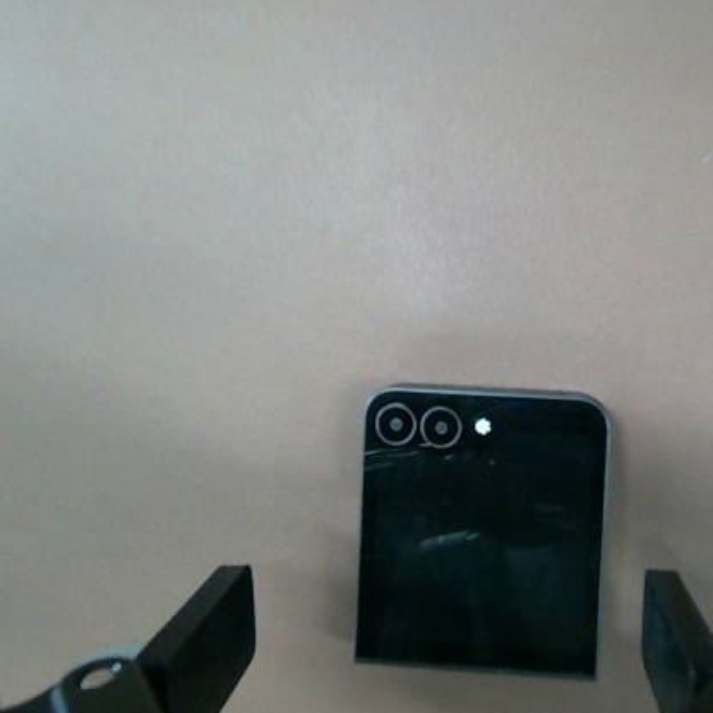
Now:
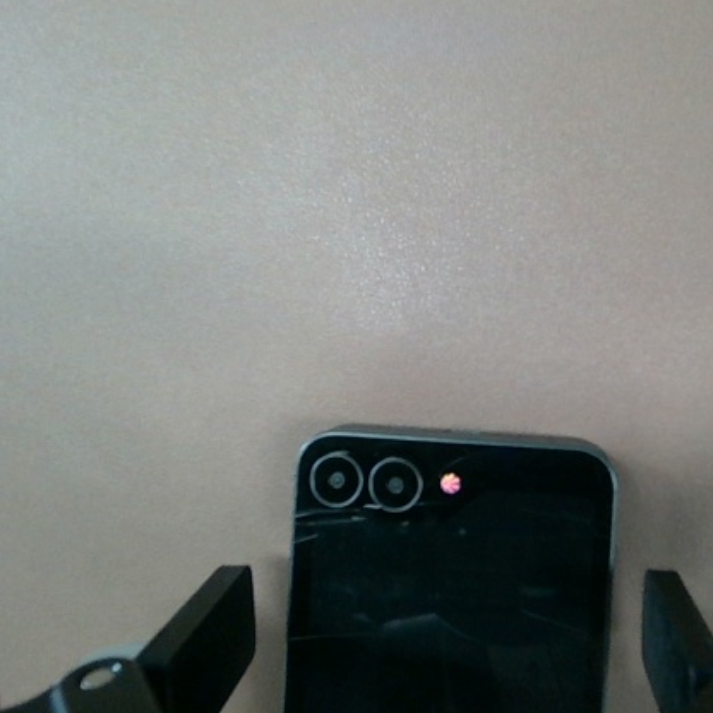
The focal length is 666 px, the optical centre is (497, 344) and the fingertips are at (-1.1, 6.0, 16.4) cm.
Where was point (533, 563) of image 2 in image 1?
[548, 489]
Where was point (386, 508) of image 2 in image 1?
[434, 445]
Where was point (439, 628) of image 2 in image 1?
[473, 539]
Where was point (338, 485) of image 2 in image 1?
[397, 428]
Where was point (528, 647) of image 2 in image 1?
[541, 548]
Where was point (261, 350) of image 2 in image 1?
[330, 326]
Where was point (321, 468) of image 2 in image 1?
[384, 416]
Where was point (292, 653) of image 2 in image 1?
[363, 562]
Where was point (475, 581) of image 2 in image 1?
[504, 503]
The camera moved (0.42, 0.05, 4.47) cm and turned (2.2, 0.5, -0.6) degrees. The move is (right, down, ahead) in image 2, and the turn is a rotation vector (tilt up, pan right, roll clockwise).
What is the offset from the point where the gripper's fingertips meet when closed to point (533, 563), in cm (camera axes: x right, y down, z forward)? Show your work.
Same point in image 1: (548, 489)
Lens distortion: small
Corrected for the turn = (548, 489) rotated by (-2.2, -0.5, 0.6) degrees = (541, 516)
Parallax in y = 516 - 563 = -47 px
Pixels from centre = 516 - 344 = 172 px
Depth = (focal length · move down - pixels from centre · move ahead) / parallax = (666 · 0.05 - 172 · 4.47) / (-47) = (33.3 - 768.84) / (-47) = -735.54 / (-47) = 15.6 cm
Right of the camera = (x - centre x) · depth / focal length = (533 - 497) · 15.6 / 666 = 0.8 cm
Down from the camera = (y - centre y) · depth / focal length = (563 - 344) · 15.6 / 666 = 5.1 cm
From the fingertips = (right, down, depth) - fingertips = (0.8, 5.1, 15.6) - (-1.1, 6.0, 16.4) = (1.9, -0.9, -0.8) cm
Between the fingers? yes
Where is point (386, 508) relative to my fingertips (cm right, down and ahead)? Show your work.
Same point in image 1: (434, 445)
Lens distortion: small
Corrected for the turn = (434, 445) rotated by (-2.2, -0.5, 0.6) degrees = (426, 471)
Parallax in x = 426 - 386 = 40 px
Pixels from centre = 426 - 497 = -71 px
Depth = (focal length · move right - pixels from centre · move ahead) / parallax = (666 · 0.42 - (-71) · 4.47) / 40 = (279.72 - (-317.37)) / 40 = 597.09 / 40 = 14.9 cm
Right of the camera = (x - centre x) · depth / focal length = (386 - 497) · 14.9 / 666 = -2.5 cm
Down from the camera = (y - centre y) · depth / focal length = (508 - 344) · 14.9 / 666 = 3.7 cm
From the fingertips = (right, down, depth) - fingertips = (-2.5, 3.7, 14.9) - (-1.1, 6.0, 16.4) = (-1.4, -2.3, -1.5) cm
Between the fingers? no
